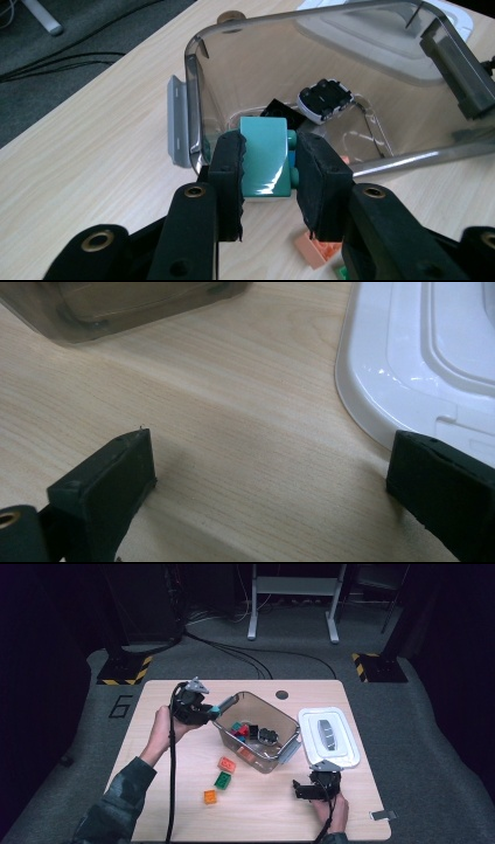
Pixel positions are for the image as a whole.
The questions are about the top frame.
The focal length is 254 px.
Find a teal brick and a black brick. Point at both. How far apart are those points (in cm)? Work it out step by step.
Teal brick: at (265, 155), depth ≈ 10.8 cm
Black brick: at (280, 111), depth ≈ 31.1 cm
Difference in the image plane ≈ 5.4 cm
Depth difference = 31.1 − 10.8 = 20.3 cm
Straight-line distance = √(difference in the image plane² + depth difference²) = √(5.4² + 20.3²) = 21.0 cm
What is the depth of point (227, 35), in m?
0.245
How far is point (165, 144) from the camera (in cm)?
33.1
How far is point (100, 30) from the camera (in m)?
1.353
